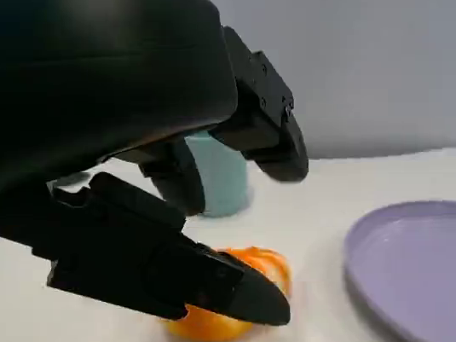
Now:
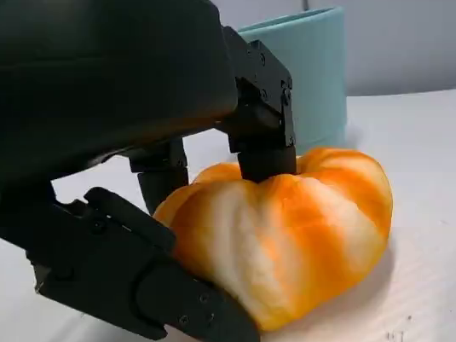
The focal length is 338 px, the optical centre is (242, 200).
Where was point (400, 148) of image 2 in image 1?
[275, 196]
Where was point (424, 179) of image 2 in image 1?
[288, 215]
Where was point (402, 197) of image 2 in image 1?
[279, 225]
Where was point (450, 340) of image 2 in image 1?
[303, 284]
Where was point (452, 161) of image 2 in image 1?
[301, 205]
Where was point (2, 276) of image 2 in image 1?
[19, 293]
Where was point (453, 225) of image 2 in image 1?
[302, 238]
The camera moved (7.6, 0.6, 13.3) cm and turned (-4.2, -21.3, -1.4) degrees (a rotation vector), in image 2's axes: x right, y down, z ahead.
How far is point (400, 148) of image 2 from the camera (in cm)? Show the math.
In image 1: (275, 196)
Lens distortion: small
With the camera's turn undone = (275, 196) rotated by (4.2, 21.3, 1.4) degrees = (414, 172)
Shift in y = 172 - 148 = 24 px
Pixels from centre = 172 - 200 = -28 px
Depth = (focal length * move down - pixels from centre * move ahead) / shift = (338 * 0.6 - (-28) * 13.3) / 24 = (202.8 - (-372.4)) / 24 = 575.2 / 24 = 24.0 cm
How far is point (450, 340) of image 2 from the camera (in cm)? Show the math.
In image 1: (303, 284)
Lens distortion: small
With the camera's turn undone = (303, 284) rotated by (4.2, 21.3, 1.4) degrees = (445, 272)
Shift in y = 272 - 340 = -68 px
Pixels from centre = 272 - 200 = 72 px
Depth = (focal length * move down - pixels from centre * move ahead) / shift = (338 * 0.6 - 72 * 13.3) / (-68) = (202.8 - 957.6) / (-68) = -754.8 / (-68) = 11.1 cm
